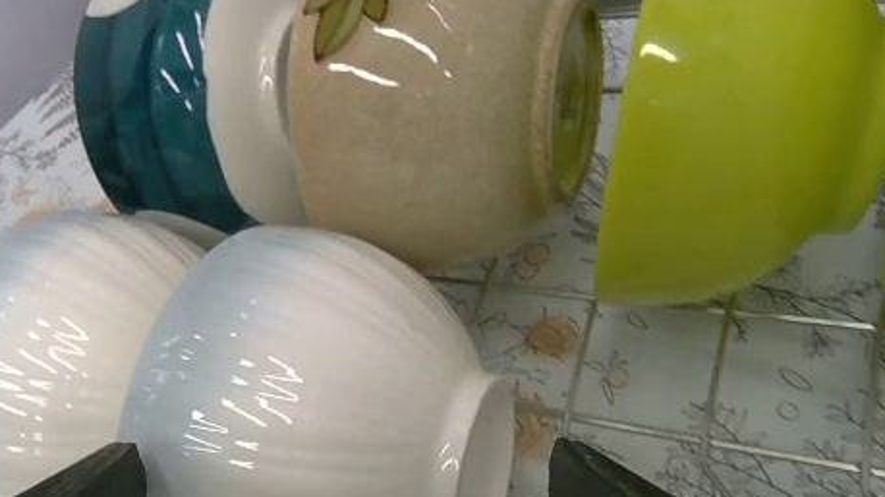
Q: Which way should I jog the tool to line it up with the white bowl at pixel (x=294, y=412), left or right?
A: Left
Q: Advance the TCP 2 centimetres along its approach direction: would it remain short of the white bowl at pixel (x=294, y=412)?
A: No
